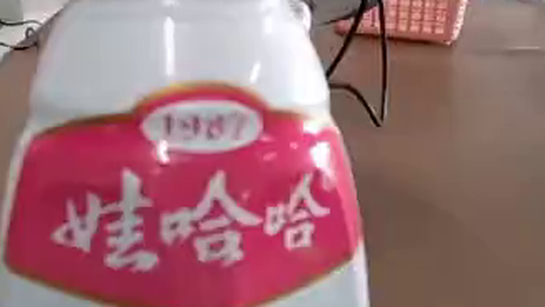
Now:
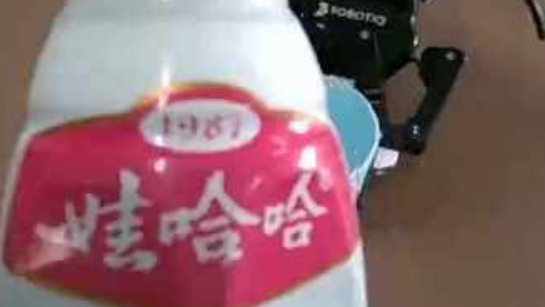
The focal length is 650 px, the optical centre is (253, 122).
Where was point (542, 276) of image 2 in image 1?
[403, 279]
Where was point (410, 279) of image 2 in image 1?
hidden
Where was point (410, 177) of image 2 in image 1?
hidden
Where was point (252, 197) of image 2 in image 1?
moved
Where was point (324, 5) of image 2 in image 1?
hidden
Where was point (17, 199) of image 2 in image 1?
on the gripper
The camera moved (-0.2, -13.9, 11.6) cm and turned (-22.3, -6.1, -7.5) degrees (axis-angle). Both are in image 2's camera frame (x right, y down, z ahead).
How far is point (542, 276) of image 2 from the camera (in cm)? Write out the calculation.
In image 1: (403, 279)
Lens distortion: small
Without the rotation = (403, 279) rotated by (22.3, 6.1, 7.5) degrees = (469, 47)
Parallax in y = 47 - 276 = -229 px
Pixels from centre = 47 - 122 = -75 px
Depth = (focal length × move down - pixels from centre × move ahead) / parallax = (650 × (-13.9) - (-75) × 11.6) / (-229) = (-9035 - (-870)) / (-229) = -8165 / (-229) = 35.7 cm
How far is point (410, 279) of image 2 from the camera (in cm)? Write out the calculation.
In image 1: hidden, so can't triangulate
Estimated depth ≈ 34.6 cm
